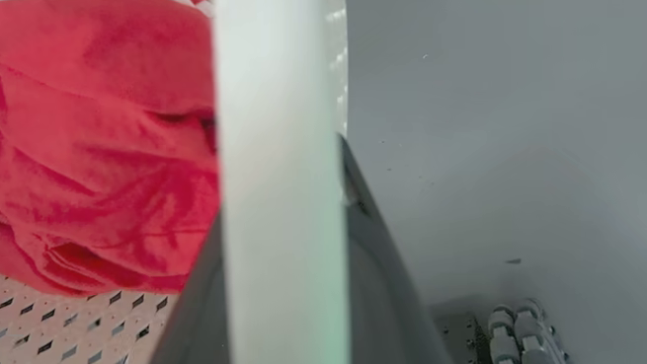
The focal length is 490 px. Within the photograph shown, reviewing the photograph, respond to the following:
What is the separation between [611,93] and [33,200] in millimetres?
381

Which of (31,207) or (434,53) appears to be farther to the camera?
(434,53)

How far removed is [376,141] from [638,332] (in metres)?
0.256

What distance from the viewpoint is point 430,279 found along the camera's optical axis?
0.444 meters

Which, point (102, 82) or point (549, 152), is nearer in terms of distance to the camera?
point (102, 82)

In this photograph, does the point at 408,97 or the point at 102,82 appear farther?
the point at 408,97

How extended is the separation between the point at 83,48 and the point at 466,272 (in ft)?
1.181

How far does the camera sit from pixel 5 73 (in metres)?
0.181

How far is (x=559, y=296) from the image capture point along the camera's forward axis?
421 millimetres

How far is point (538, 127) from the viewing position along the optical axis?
0.383 meters

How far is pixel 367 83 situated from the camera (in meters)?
0.402

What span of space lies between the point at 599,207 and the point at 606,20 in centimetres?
14.2

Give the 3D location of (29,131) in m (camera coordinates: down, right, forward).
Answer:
(-0.020, -0.117, 0.184)

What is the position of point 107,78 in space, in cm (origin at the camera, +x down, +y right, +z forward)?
(-3.8, -8.0, 17.1)

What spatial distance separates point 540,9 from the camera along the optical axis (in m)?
0.362

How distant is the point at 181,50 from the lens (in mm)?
180

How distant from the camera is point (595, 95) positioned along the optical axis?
368 millimetres

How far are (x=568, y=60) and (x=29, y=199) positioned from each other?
1.193 feet

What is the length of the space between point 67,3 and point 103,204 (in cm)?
8.4

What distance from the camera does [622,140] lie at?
0.372 metres

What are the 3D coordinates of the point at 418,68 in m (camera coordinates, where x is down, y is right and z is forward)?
(-0.093, 0.076, 0.392)
